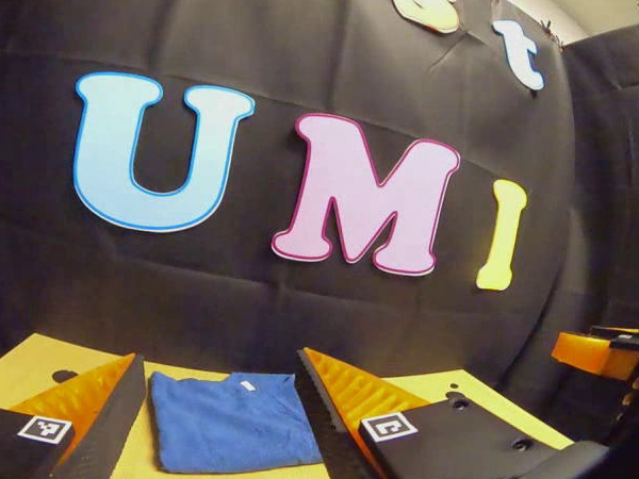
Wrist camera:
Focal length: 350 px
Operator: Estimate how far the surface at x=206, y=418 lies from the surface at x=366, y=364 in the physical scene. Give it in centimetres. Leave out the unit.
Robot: 41.6
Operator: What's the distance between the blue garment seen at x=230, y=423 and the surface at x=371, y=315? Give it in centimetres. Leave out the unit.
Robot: 38.3
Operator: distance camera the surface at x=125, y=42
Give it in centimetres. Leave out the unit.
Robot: 45.1
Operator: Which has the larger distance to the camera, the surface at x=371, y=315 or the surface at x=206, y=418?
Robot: surface at x=371, y=315
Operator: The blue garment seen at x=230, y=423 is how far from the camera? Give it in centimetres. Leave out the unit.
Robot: 48.7
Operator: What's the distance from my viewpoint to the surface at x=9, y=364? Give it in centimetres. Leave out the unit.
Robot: 39.4
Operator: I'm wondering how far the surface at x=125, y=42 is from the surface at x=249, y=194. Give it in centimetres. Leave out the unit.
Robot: 41.2
